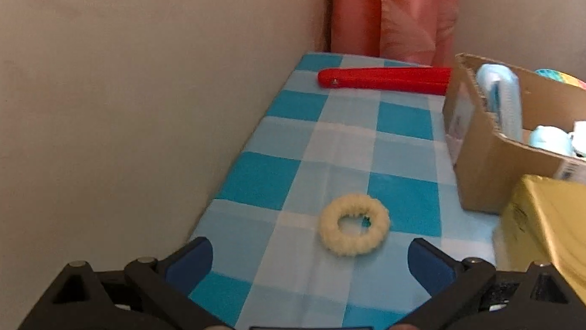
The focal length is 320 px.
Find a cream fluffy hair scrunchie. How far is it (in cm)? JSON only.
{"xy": [353, 205], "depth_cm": 20.5}
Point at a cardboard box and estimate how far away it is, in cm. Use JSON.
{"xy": [487, 161], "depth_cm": 18.0}
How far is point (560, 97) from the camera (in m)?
0.249
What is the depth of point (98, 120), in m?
0.111
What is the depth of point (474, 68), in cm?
26.4
